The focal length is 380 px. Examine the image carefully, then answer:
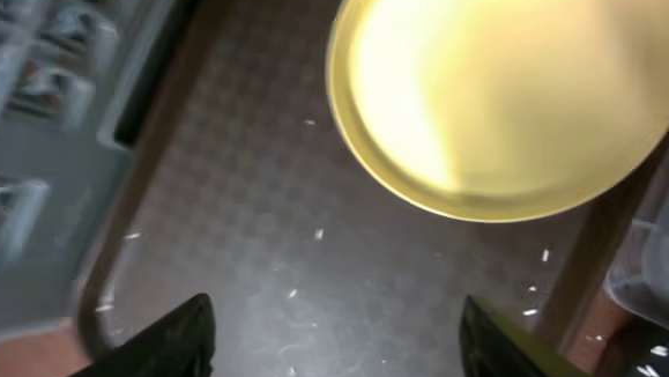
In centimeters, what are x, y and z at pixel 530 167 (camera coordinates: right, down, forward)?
(11.0, -1.2, 20.9)

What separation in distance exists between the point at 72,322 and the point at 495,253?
0.32 meters

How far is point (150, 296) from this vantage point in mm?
273

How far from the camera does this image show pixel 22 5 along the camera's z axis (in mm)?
190

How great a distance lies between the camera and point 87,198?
26.6 centimetres

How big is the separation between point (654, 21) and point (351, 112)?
16.2 centimetres

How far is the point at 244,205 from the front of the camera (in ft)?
0.85

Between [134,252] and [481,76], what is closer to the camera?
[481,76]

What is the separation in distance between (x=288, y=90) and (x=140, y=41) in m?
0.10

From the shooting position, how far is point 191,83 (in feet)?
0.91

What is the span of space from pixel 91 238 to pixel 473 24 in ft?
1.01

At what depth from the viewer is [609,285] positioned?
194mm

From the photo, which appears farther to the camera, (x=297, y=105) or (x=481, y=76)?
(x=297, y=105)

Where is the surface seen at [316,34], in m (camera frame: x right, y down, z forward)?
(-0.013, -0.106, 0.258)

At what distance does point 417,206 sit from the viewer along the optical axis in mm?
229

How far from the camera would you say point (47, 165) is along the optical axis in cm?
23.4

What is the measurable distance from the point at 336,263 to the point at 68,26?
21.0 cm

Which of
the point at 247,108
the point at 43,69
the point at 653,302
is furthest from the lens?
the point at 247,108

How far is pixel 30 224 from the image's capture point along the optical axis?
9.50 inches

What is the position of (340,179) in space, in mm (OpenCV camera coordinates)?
(4, -6, 244)

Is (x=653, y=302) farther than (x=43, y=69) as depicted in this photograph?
No

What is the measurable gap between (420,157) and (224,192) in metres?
0.14

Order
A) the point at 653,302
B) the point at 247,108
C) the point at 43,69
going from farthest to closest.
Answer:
the point at 247,108 > the point at 43,69 > the point at 653,302
